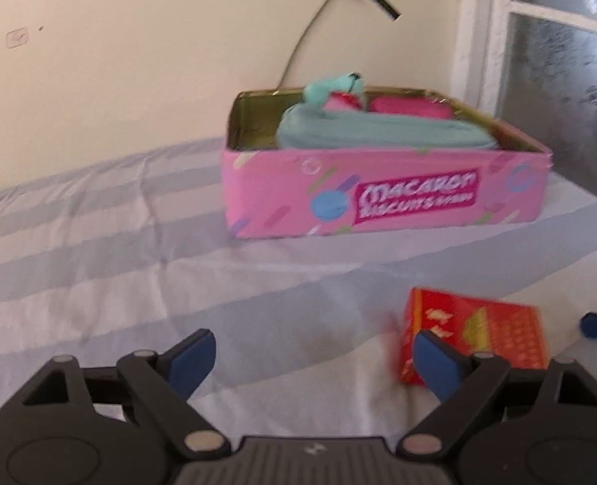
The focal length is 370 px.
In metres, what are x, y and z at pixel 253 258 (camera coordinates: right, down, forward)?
(-0.033, 0.011, 0.269)

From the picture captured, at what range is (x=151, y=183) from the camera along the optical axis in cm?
38.7

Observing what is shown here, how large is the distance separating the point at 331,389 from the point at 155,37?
475 millimetres

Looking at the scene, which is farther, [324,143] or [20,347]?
[324,143]

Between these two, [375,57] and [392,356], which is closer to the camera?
[392,356]

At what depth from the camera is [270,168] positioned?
257 millimetres

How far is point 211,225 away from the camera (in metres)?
0.307

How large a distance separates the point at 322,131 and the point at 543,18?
1.642 feet

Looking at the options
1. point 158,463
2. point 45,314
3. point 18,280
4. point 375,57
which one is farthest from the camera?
point 375,57

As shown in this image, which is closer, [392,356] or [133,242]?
[392,356]

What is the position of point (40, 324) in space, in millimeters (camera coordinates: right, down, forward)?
(-180, 55, 208)

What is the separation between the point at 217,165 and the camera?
42.3 cm

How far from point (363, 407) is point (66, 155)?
506mm

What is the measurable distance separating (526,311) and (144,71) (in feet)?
1.670

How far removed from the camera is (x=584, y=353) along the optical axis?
0.606 ft

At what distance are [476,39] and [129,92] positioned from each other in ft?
1.960

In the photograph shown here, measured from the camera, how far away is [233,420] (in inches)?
6.47

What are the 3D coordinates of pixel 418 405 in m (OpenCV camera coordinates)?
(0.060, 0.082, 0.169)

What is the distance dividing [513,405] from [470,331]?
0.111m

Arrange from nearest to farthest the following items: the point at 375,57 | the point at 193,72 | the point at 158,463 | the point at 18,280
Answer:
1. the point at 158,463
2. the point at 18,280
3. the point at 193,72
4. the point at 375,57

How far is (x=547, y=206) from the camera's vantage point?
1.102ft

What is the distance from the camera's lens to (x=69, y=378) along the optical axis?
0.078 metres

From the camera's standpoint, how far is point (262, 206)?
273 millimetres
